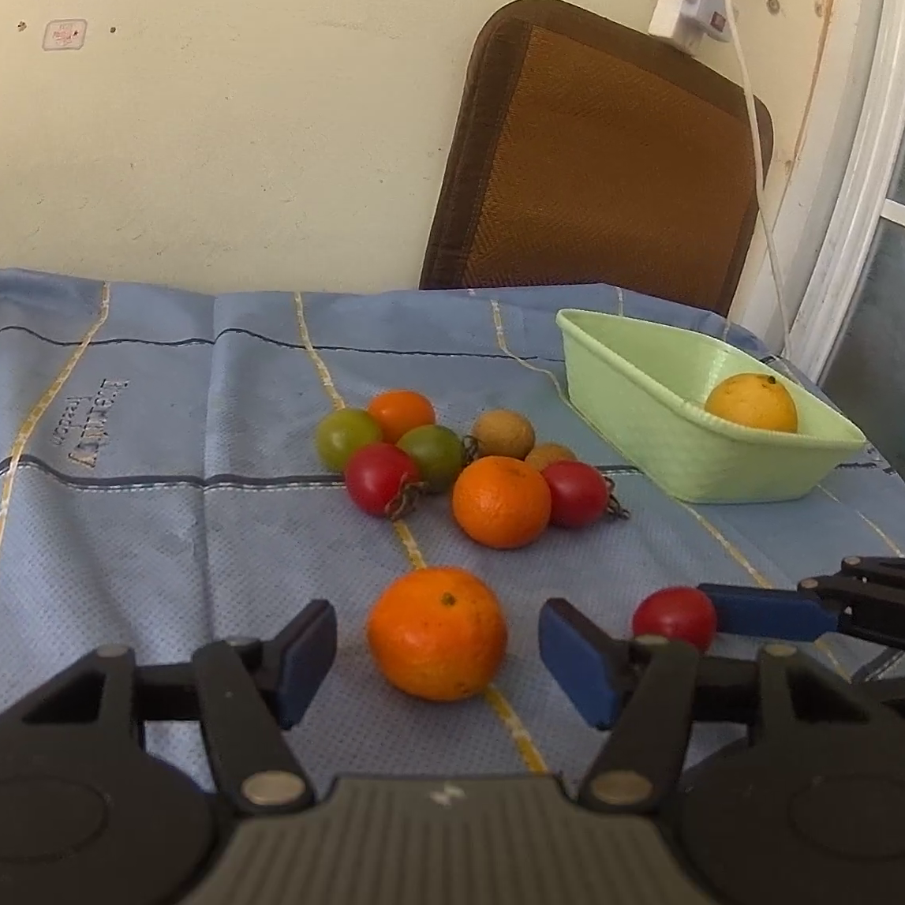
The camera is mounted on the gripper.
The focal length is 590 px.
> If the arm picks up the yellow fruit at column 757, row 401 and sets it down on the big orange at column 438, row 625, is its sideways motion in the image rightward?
no
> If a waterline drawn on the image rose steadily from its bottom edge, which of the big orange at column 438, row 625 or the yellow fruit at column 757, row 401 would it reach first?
the big orange
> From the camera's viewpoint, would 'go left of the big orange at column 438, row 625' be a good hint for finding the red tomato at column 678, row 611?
no
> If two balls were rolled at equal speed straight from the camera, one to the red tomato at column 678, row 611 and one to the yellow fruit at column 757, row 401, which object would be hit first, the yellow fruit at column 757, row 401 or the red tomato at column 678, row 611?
the red tomato
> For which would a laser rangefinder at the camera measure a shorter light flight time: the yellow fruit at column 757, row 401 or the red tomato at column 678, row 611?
the red tomato
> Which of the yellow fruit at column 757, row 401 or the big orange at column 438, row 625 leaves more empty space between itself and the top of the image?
the big orange
